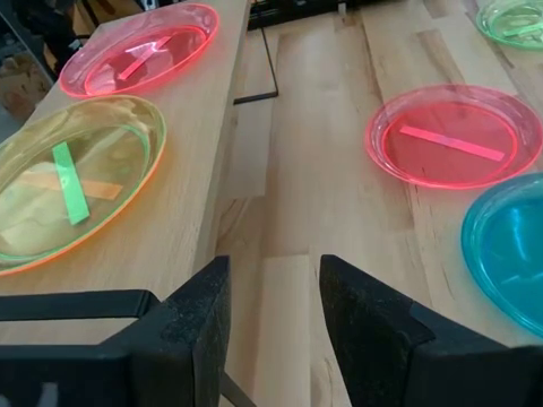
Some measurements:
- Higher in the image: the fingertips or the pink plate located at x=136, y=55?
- In the image, the pink plate located at x=136, y=55 appears higher than the fingertips.
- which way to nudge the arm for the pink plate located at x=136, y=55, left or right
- Left for the pink plate located at x=136, y=55.
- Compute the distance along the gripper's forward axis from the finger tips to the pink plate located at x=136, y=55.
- That'd be 0.29 m.
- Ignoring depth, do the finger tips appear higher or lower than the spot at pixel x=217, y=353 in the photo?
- In the photo, the finger tips appear higher than the spot at pixel x=217, y=353.
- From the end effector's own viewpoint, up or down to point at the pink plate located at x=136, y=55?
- Up, in its own frame.
